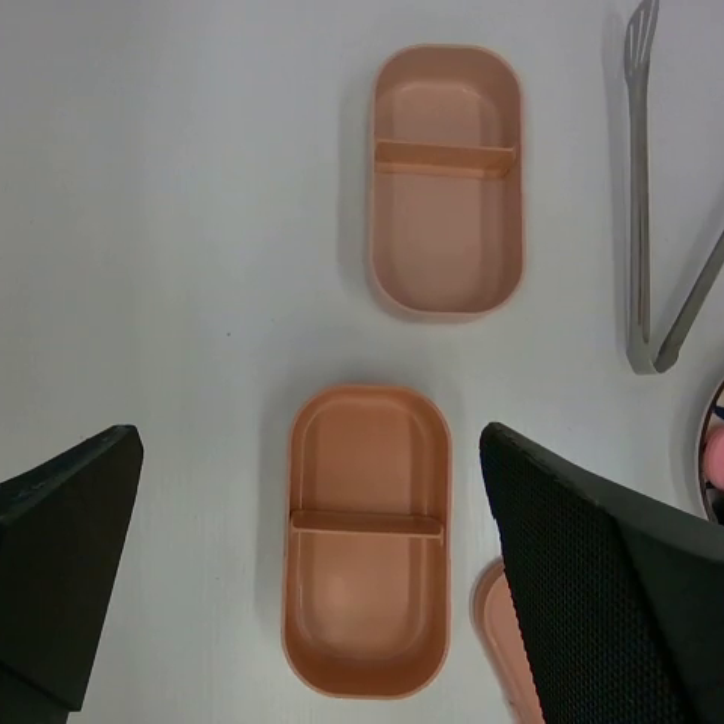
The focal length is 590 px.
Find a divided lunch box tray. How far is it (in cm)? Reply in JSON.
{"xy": [370, 489], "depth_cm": 40.1}
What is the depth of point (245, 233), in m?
0.428
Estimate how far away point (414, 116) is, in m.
0.431
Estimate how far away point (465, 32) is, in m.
0.444
